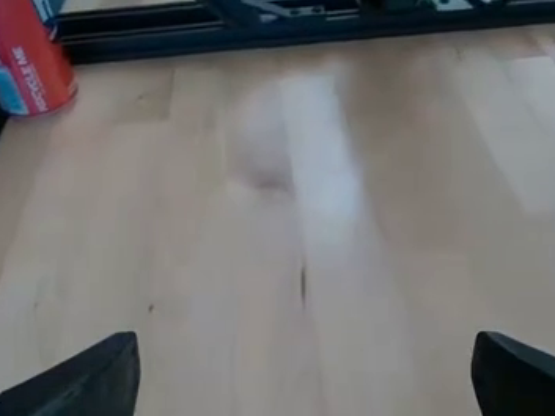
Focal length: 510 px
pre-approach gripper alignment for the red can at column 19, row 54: left: 19 cm, up: 8 cm
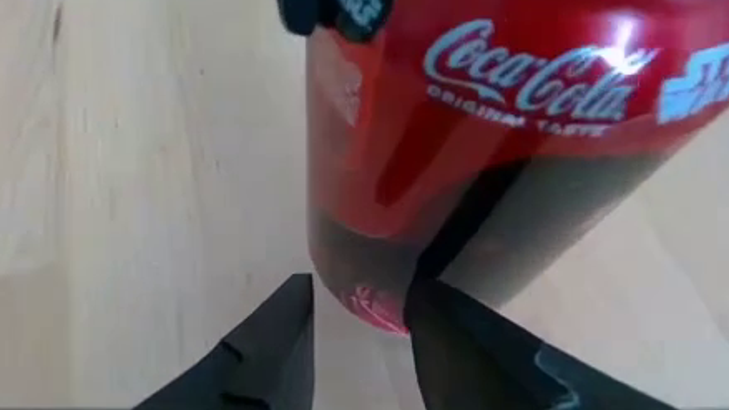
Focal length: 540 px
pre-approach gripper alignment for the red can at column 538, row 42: right: 1 cm, up: 5 cm
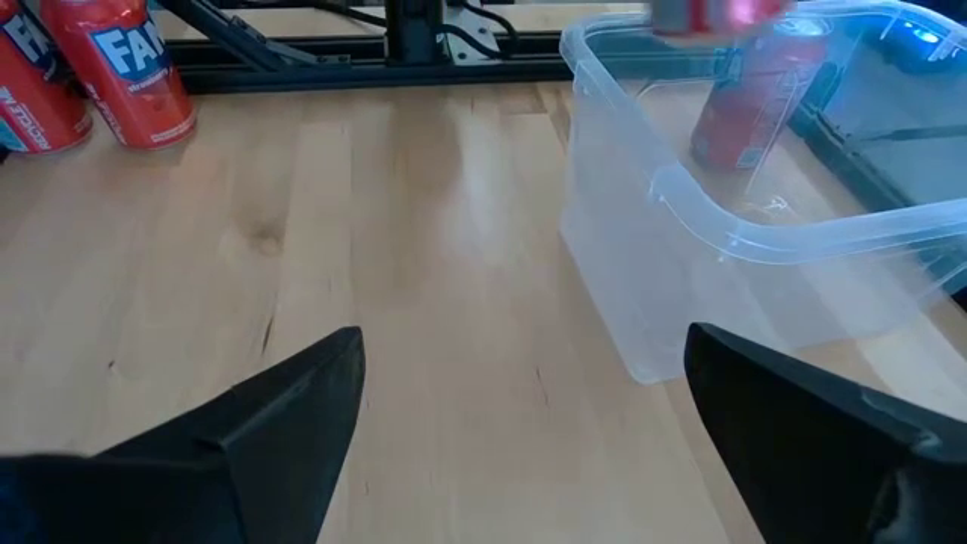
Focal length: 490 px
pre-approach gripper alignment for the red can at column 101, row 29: left: 27 cm, up: 10 cm
